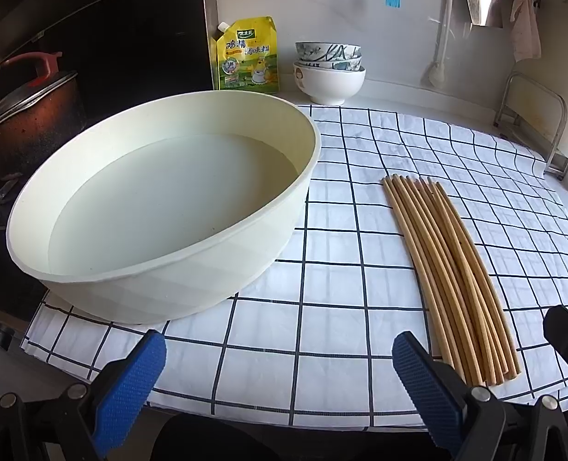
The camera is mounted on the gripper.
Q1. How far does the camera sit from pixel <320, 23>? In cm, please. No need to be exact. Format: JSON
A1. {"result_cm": 46}

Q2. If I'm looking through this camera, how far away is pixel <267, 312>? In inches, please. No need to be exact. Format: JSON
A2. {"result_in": 8}

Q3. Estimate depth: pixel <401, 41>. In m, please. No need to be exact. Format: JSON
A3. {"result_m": 0.47}

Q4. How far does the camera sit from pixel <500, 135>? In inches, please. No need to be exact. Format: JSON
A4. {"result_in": 19}

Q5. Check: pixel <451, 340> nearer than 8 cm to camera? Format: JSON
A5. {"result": false}

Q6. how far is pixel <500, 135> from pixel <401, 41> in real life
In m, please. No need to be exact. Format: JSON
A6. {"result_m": 0.31}

